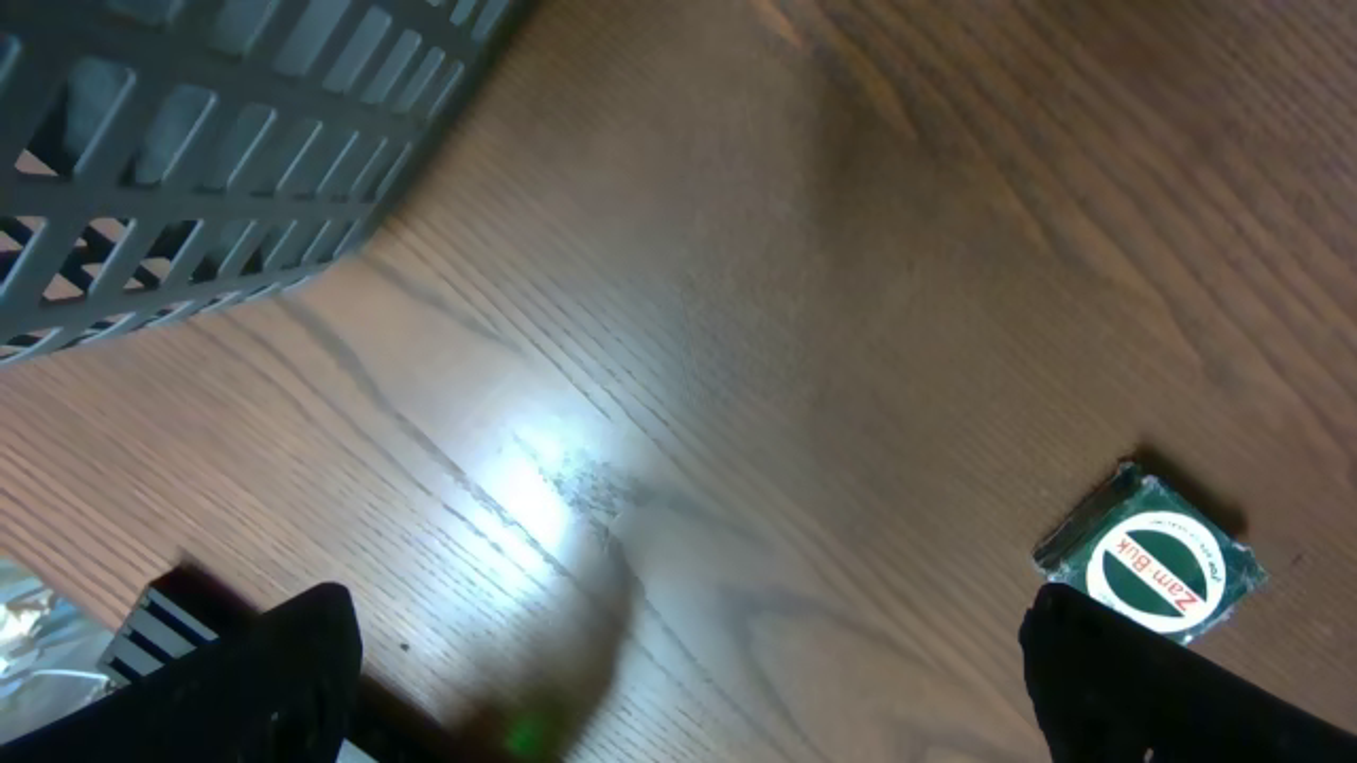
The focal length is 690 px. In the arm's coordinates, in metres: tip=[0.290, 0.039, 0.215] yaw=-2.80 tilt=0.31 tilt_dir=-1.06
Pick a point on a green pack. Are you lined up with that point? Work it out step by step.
Green pack: pixel (1137, 549)
Going straight down, the gripper lands at: (707, 384)
Error right in the image ≈ 0.184 m
Error up in the image ≈ -0.063 m
Image right, in the arm's axes = (cos(yaw), sin(yaw)) = (cos(-2.80), sin(-2.80)) = (-0.942, -0.335)
Image up, in the arm's axes = (-sin(yaw), cos(yaw)) = (0.335, -0.942)
Move = error right * image right + error up * image up = 0.184 * (-0.942, -0.335) + (-0.063) * (0.335, -0.942) = (-0.194, -0.002) m
Target = tip + move = (0.290, 0.039) + (-0.194, -0.002) = (0.096, 0.037) m
Distance to move = sqrt((-0.194)^2 + (-0.002)^2) = 0.194 m
Lined up (within 0.02 m)? 0.194 >= 0.02, so no
